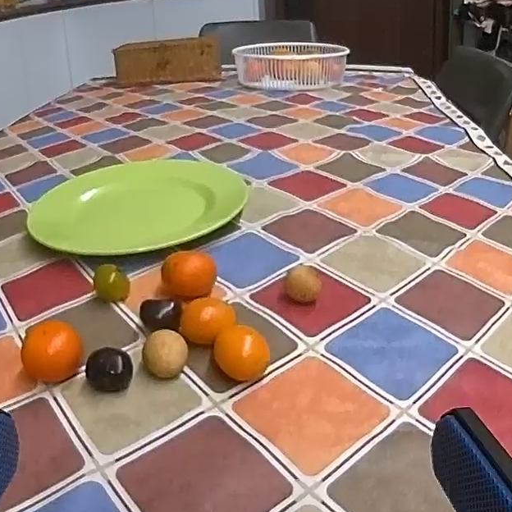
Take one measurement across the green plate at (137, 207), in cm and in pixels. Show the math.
True size ~ 21.8 cm
Edge pixels: (27, 218), (246, 196)
Size in pixels = sqrt((246 - 27)**2 + (218 - 196)**2) = 220 px
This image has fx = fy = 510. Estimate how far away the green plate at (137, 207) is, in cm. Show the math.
Depth = focal length * true size / size in pixels = 510 * 21.8 / 220 = 50.5 cm
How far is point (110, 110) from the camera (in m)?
0.950
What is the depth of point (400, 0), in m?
2.243
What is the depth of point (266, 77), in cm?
102.3
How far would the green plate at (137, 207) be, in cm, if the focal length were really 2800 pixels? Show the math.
Depth = focal length * true size / size in pixels = 2800 * 21.8 / 220 = 277.5 cm
